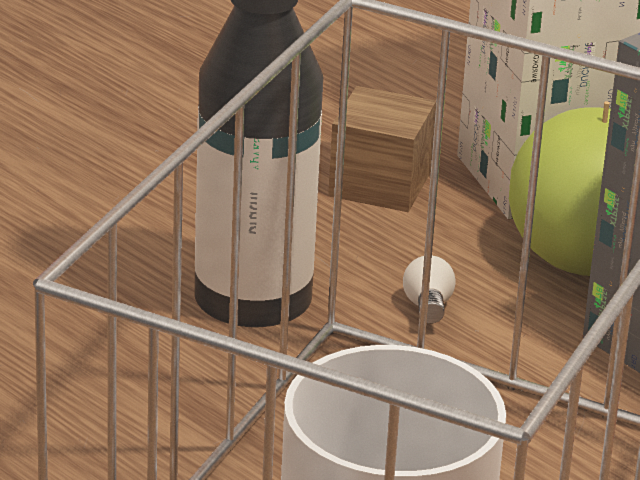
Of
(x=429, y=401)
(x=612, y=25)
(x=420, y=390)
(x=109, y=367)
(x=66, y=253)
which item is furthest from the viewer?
(x=612, y=25)

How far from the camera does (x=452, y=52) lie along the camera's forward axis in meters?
1.389

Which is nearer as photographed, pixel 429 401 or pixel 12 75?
pixel 429 401

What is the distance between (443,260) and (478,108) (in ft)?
0.395

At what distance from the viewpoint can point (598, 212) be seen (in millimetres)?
1117

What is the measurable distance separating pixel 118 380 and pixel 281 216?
10.4 centimetres

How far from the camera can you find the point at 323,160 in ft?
4.205

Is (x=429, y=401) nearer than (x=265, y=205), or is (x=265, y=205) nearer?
(x=429, y=401)

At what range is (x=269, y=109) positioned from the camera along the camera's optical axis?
3.571 feet

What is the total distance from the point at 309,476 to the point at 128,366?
18.8cm

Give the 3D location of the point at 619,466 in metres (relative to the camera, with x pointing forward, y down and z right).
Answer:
(1.072, 0.098, 0.129)

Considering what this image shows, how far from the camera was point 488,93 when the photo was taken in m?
1.239

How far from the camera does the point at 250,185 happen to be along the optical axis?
1.109 m

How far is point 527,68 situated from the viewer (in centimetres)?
119.5

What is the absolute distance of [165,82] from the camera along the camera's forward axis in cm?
134.5

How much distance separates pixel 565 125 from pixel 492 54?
2.86 inches

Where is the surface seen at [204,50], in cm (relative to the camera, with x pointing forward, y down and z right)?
(137.8, -10.5, -6.4)

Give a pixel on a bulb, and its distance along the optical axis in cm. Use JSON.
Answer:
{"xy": [436, 287], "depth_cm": 115.2}
